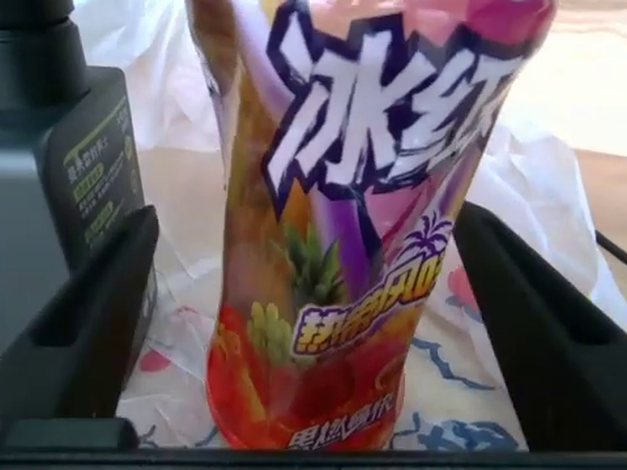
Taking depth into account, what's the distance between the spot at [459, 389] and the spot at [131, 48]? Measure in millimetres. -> 211 millimetres
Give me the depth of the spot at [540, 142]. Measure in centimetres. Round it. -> 21 centimetres
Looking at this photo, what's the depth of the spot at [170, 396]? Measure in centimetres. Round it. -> 16 centimetres
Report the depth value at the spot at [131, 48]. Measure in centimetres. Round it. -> 20 centimetres
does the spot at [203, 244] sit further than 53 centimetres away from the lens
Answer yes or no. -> no
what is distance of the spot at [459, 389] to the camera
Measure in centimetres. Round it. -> 18 centimetres
